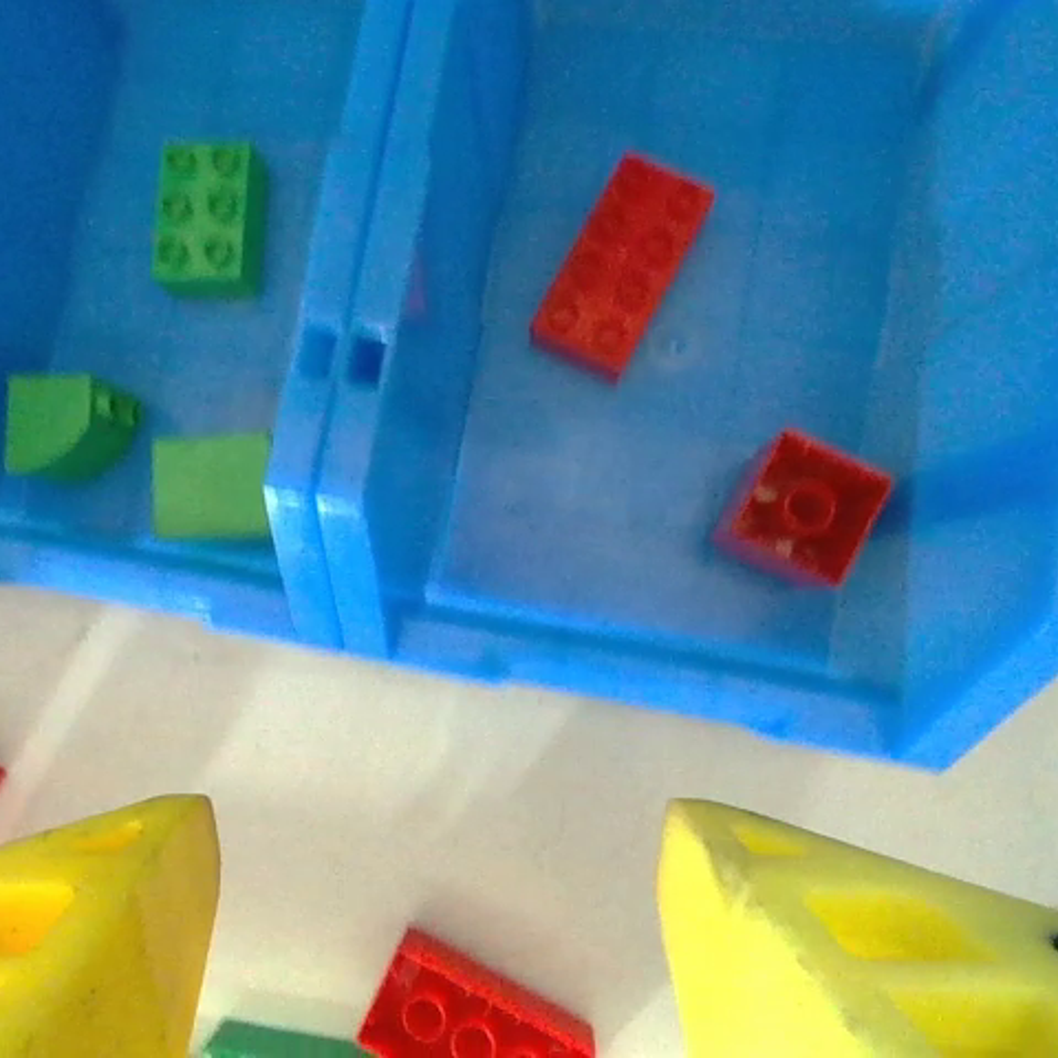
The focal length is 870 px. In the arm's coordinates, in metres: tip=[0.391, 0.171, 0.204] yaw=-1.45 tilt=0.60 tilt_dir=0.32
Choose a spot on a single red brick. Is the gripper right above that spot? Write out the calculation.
Single red brick: at (474, 1017)
Where the gripper would land: (511, 704)
Error right in the image ≈ -0.010 m
Error up in the image ≈ -0.089 m
Image right, in the arm's axes = (cos(yaw), sin(yaw)) = (cos(-1.45), sin(-1.45)) = (0.121, -0.993)
Image up, in the arm's axes = (-sin(yaw), cos(yaw)) = (0.993, 0.121)
Move = error right × image right + error up × image up = -0.010 × (0.121, -0.993) + (-0.089) × (0.993, 0.121) = (-0.090, -0.001) m
Target = tip + move = (0.391, 0.171) + (-0.090, -0.001) = (0.301, 0.170) m
Length of the move = √((-0.090)² + (-0.001)²) = 0.090 m
Lined up (within 0.02 m)? 0.090 ≥ 0.02, so no
